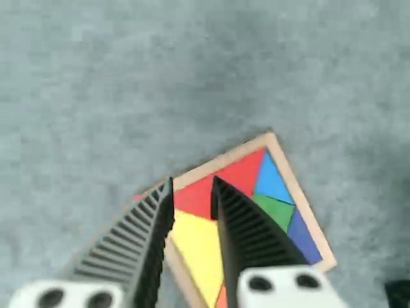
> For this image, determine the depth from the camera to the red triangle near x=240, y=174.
From where the picture was taken, the red triangle near x=240, y=174 is about 22.7 cm away.
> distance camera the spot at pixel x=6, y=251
Seen from the camera, the spot at pixel x=6, y=251 lies at a depth of 22.7 cm.
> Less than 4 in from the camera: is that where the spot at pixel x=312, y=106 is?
no
